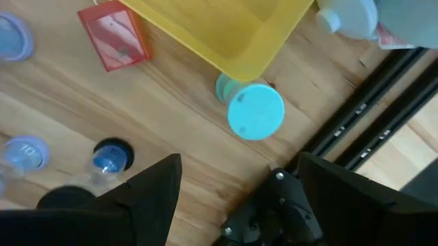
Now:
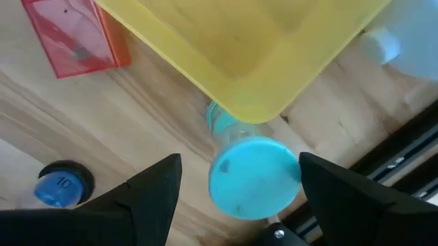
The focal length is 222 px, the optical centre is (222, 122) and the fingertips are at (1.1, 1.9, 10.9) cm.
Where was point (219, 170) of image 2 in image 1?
[236, 100]
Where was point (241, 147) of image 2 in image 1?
[246, 89]
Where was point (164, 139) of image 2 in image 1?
[184, 113]
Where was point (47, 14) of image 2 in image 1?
[100, 26]
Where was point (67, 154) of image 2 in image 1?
[112, 133]
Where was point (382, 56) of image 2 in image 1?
[330, 27]
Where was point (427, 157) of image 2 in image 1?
[386, 103]
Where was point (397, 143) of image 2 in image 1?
[360, 94]
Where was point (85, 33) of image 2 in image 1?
[124, 37]
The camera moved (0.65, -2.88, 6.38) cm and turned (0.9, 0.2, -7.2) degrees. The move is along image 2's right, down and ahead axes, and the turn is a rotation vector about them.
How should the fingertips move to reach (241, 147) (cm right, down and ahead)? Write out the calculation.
Match in image 1: (246, 89)
Lens distortion: small
With the camera's turn undone = (246, 89) rotated by (-0.9, -0.2, 7.2) degrees = (249, 96)
Disparity in y = 96 − 147 = -51 px
Pixels from centre = 96 − 122 = -26 px
Depth = (focal length × move down − pixels from centre × move ahead) / disparity = (222 × (-2.88) − (-26) × 6.38) / (-51) = (-639.36 − (-165.88)) / (-51) = -473.48 / (-51) = 9.3 cm
Right of the camera = (x − centre x) × depth / focal length = (241 − 222) × 9.3 / 222 = 0.8 cm
Down from the camera = (y − centre y) × depth / focal length = (147 − 122) × 9.3 / 222 = 1.0 cm
Offset = (right, down, depth) − fingertips = (0.8, 1.0, 9.3) − (1.1, 1.9, 10.9) = (-0.3, -0.9, -1.6) cm
Between the fingers? maybe
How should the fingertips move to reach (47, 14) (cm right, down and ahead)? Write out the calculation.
Match in image 1: (100, 26)
Lens distortion: small
With the camera's turn undone = (100, 26) rotated by (-0.9, -0.2, 7.2) degrees = (113, 15)
Disparity in x = 113 − 47 = 66 px
Pixels from centre = 113 − 222 = -109 px
Depth = (focal length × move right − pixels from centre × move ahead) / disparity = (222 × 0.65 − (-109) × 6.38) / 66 = (144.3 − (-695.42)) / 66 = 839.72 / 66 = 12.7 cm
Right of the camera ≈ -10.2 cm
Down from the camera ≈ -6.3 cm
Offset = (right, down, depth) − fingertips = (-10.2, -6.3, 12.7) − (1.1, 1.9, 10.9) = (-11.3, -8.2, 1.8) cm
Between the fingers? no
